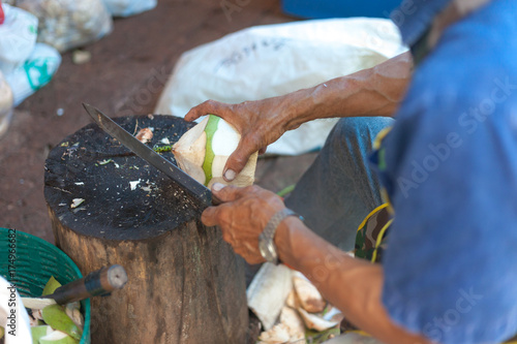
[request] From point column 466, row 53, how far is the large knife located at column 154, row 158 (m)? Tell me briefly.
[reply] Approximately 0.521m.
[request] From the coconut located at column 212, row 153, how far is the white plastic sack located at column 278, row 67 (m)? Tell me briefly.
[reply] Approximately 0.668m.
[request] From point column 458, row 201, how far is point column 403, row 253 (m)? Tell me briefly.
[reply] Approximately 0.084m.
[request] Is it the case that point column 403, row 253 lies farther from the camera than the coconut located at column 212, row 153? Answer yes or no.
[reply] No.
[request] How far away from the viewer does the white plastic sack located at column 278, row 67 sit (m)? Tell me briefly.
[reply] 1.871m.
